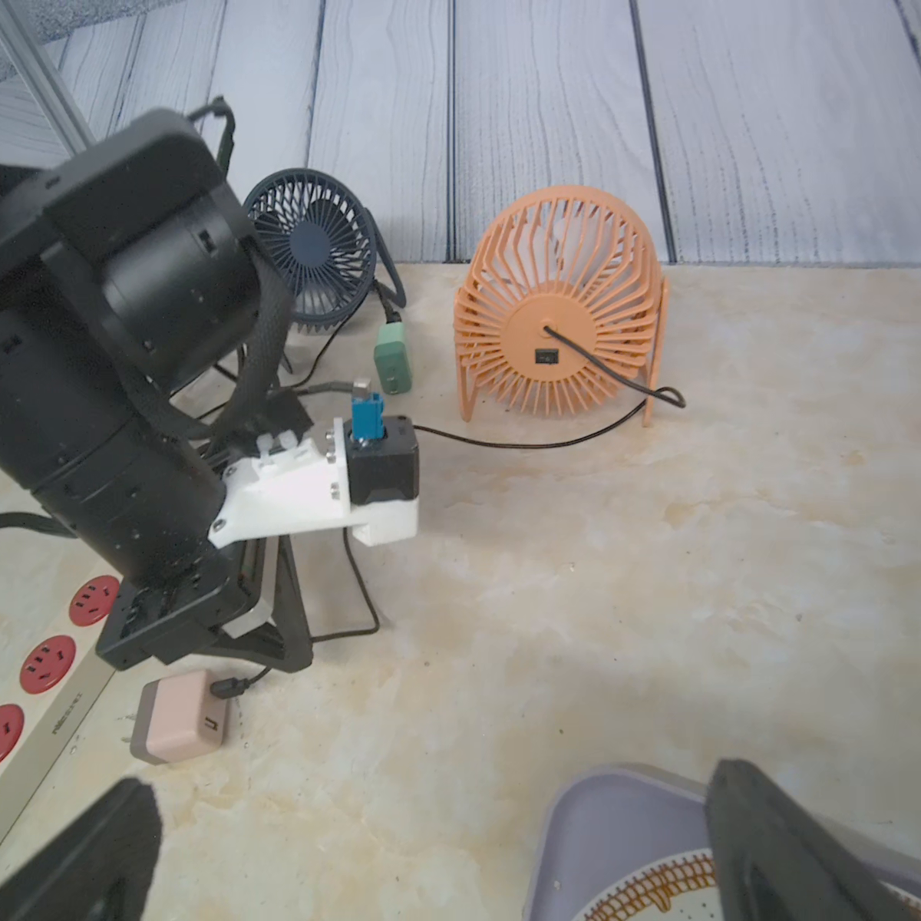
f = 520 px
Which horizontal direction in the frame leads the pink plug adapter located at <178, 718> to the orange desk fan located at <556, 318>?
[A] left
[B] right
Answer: [B]
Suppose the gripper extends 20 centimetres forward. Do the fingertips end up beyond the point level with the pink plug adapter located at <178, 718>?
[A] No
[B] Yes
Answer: [B]
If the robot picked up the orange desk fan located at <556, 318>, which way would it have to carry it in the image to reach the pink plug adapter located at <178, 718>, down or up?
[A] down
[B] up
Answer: [A]
